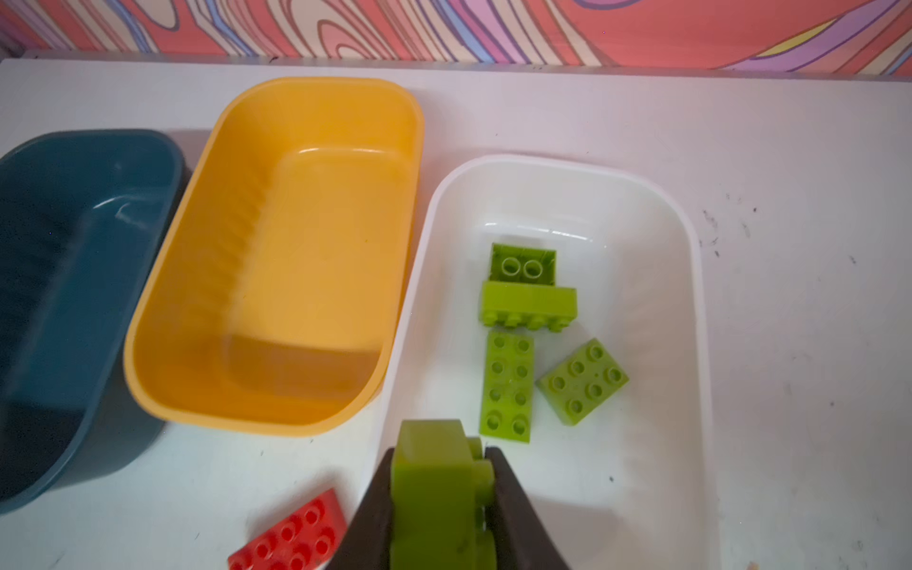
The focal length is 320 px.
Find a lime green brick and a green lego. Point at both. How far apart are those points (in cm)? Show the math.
Lime green brick: pixel (527, 305), depth ~ 21.3 cm
Green lego: pixel (581, 383), depth ~ 20.5 cm
Offset across the image ~ 5.6 cm
Depth offset = 21.3 - 20.5 = 0.8 cm
Straight-line distance = sqrt(offset across the image**2 + depth offset**2) = sqrt(5.6**2 + 0.8**2) = 5.7 cm
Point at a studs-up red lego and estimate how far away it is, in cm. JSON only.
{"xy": [299, 543], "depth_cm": 19.1}
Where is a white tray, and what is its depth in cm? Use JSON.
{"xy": [615, 478], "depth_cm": 20.5}
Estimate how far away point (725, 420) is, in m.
0.214
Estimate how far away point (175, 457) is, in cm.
23.0
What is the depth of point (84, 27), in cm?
39.8
